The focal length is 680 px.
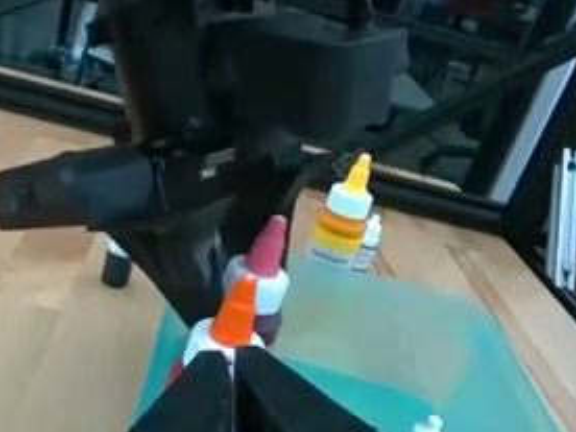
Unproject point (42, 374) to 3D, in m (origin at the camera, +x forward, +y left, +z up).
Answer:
(0.340, 0.130, -0.084)

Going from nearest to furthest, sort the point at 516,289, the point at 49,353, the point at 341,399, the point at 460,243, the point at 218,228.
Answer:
the point at 218,228
the point at 49,353
the point at 341,399
the point at 516,289
the point at 460,243

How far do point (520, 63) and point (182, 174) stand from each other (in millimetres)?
586

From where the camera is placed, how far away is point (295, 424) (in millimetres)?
77

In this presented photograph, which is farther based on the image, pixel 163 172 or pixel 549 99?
pixel 549 99

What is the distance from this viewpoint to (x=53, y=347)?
1.194 feet

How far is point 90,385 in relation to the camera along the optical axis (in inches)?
13.65

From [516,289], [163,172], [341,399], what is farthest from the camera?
[516,289]

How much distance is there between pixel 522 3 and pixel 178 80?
10.708 feet

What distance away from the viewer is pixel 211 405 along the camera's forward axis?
0.080 meters

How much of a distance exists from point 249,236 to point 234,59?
0.257 feet

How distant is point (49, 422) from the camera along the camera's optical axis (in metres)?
0.308

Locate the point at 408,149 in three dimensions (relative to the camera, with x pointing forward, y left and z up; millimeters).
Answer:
(804, -130, 74)

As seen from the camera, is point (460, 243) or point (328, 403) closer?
point (328, 403)

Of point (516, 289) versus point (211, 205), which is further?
point (516, 289)

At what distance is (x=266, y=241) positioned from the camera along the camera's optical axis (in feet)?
0.971

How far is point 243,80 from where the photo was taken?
26.5cm

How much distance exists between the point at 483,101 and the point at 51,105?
18.62 inches

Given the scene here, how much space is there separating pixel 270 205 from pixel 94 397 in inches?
5.52

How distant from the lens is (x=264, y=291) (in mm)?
298

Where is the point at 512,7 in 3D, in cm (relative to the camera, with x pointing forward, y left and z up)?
(323.9, -95.8, 90.8)

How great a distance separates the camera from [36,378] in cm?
33.4
